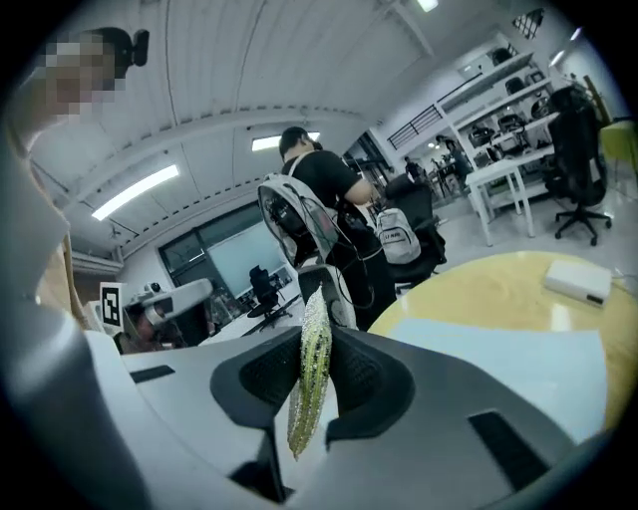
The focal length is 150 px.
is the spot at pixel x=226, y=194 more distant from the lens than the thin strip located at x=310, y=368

yep

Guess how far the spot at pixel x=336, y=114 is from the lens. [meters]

About 2.286 meters.

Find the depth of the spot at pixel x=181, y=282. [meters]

Approximately 2.775 meters.

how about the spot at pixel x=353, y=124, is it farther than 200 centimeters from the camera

yep

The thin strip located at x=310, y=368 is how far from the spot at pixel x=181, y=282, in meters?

4.135 meters or so.

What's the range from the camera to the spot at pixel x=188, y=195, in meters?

That's 2.396 meters.

